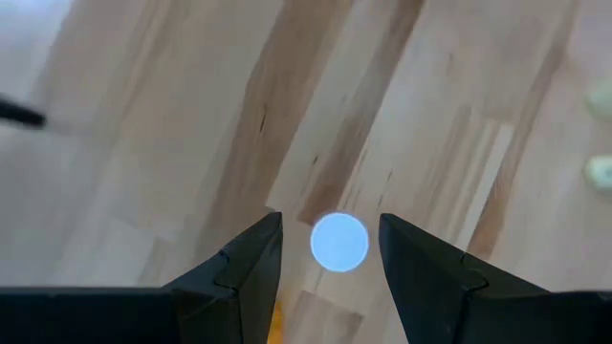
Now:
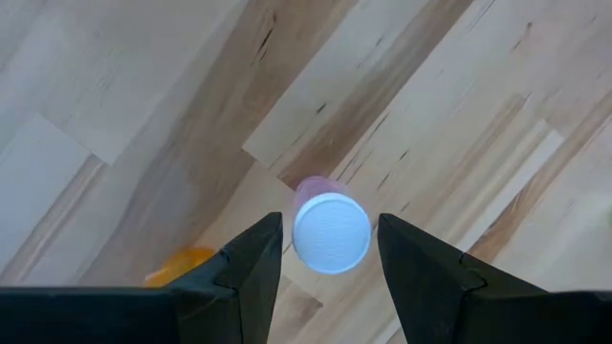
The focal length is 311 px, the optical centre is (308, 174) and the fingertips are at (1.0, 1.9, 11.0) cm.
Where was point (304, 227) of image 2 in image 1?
[319, 240]
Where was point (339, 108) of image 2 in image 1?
[329, 155]
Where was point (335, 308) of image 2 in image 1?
[374, 316]
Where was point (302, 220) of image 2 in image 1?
[316, 235]
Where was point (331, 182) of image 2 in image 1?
[338, 212]
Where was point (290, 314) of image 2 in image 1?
[338, 333]
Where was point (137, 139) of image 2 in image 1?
[188, 217]
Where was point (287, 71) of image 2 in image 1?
[283, 140]
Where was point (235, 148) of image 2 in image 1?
[260, 207]
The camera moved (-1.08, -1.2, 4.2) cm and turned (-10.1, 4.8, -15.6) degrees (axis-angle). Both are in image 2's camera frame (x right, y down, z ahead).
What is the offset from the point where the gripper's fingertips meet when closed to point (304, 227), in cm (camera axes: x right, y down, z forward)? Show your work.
Same point in image 1: (319, 240)
Lens distortion: small
Corrected for the turn = (319, 240) rotated by (10.1, -4.8, 15.6) degrees = (283, 182)
Disparity in y = 182 - 227 = -45 px
Pixels from centre = 182 - 174 = 8 px
Depth = (focal length * move down - pixels from centre * move ahead) / disparity = (311 * (-1.2) - 8 * 4.2) / (-45) = (-373.2 - 33.6) / (-45) = -406.8 / (-45) = 9.0 cm
Right of the camera = (x - centre x) * depth / focal length = (304 - 308) * 9.0 / 311 = -0.1 cm
Down from the camera = (y - centre y) * depth / focal length = (227 - 174) * 9.0 / 311 = 1.5 cm
From the fingertips = (right, down, depth) - fingertips = (-0.1, 1.5, 9.0) - (1.0, 1.9, 11.0) = (-1.1, -0.4, -2.0) cm
Is that point where the fingertips would close? yes
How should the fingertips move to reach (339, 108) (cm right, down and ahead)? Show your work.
Same point in image 1: (329, 155)
Lens distortion: small
Corrected for the turn = (329, 155) rotated by (10.1, -4.8, 15.6) degrees = (315, 103)
Disparity in x = 315 - 339 = -24 px
Pixels from centre = 315 - 308 = 7 px
Depth = (focal length * move right - pixels from centre * move ahead) / disparity = (311 * (-1.08) - 7 * 4.2) / (-24) = (-335.88 - 29.4) / (-24) = -365.28 / (-24) = 15.2 cm
Right of the camera = (x - centre x) * depth / focal length = (339 - 308) * 15.2 / 311 = 1.5 cm
Down from the camera = (y - centre y) * depth / focal length = (108 - 174) * 15.2 / 311 = -3.2 cm
From the fingertips = (right, down, depth) - fingertips = (1.5, -3.2, 15.2) - (1.0, 1.9, 11.0) = (0.5, -5.1, 4.2) cm
Is that point where the fingertips would close? no
